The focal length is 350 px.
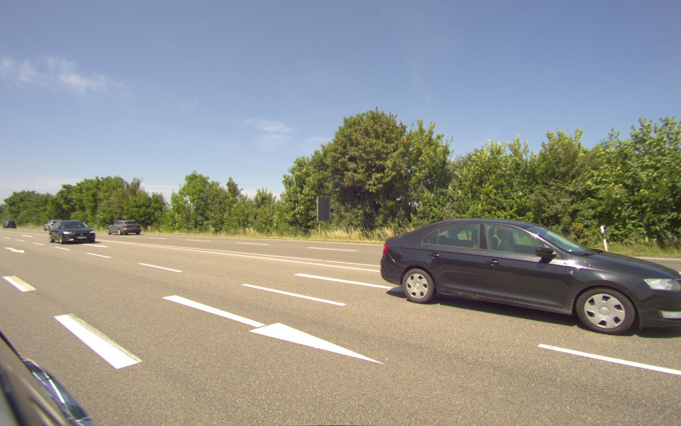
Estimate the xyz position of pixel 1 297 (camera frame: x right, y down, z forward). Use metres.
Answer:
(-6.46, 1.61, 6.85)

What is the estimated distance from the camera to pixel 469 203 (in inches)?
803

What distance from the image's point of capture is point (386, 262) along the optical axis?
21.8 feet

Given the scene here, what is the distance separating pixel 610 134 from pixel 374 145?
1268cm

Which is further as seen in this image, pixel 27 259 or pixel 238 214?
pixel 238 214

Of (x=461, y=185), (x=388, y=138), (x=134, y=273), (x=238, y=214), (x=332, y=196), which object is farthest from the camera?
(x=238, y=214)

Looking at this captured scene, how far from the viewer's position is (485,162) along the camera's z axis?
19.8 meters

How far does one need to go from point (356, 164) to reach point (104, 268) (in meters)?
18.1

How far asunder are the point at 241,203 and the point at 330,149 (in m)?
18.7

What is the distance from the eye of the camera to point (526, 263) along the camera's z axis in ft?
16.6

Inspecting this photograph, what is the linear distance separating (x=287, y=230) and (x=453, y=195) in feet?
48.7

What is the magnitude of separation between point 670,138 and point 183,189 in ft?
138

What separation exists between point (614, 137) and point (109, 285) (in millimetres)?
22619

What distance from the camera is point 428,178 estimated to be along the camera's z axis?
78.6 ft

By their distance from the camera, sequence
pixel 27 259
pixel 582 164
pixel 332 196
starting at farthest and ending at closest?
pixel 332 196
pixel 582 164
pixel 27 259

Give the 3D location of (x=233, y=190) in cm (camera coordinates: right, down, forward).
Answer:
(-1173, -246, 4103)

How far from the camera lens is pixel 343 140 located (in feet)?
83.5

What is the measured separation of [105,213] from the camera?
5541 cm

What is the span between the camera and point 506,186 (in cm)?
1970

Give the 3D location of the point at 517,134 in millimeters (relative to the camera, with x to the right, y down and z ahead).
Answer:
(10493, -4304, 20362)

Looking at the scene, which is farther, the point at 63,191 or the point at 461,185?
the point at 63,191

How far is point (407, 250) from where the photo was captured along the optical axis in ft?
20.6

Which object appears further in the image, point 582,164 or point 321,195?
point 321,195
